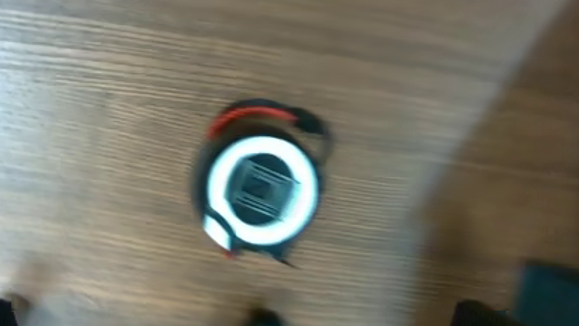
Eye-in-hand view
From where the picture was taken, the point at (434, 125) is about 9.7 inches away.
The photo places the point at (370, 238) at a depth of 9.6 inches.
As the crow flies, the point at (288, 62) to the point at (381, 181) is 3.1 inches.
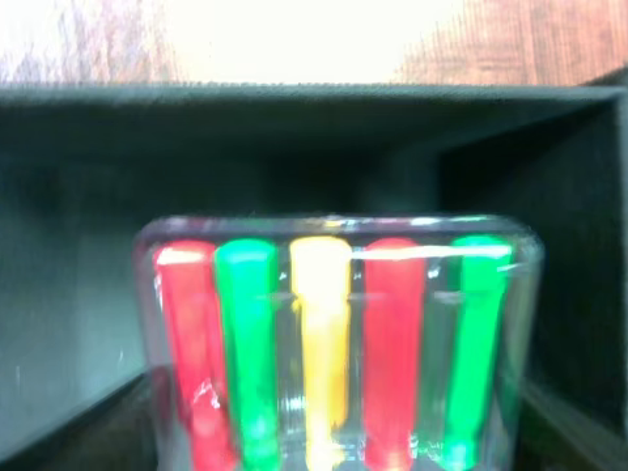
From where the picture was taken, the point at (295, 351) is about 2.9 inches away.
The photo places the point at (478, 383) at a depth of 3.4 inches.
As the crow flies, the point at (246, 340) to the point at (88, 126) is 1.9 inches.
